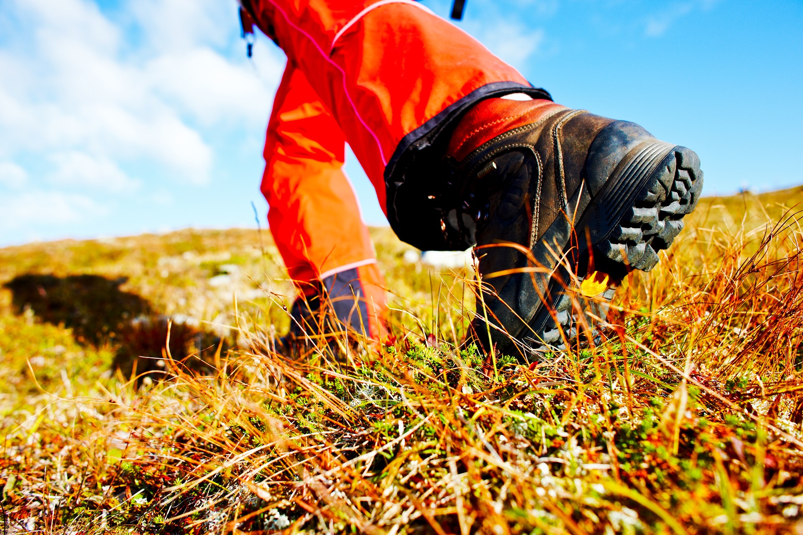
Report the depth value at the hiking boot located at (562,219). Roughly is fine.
about 470 millimetres
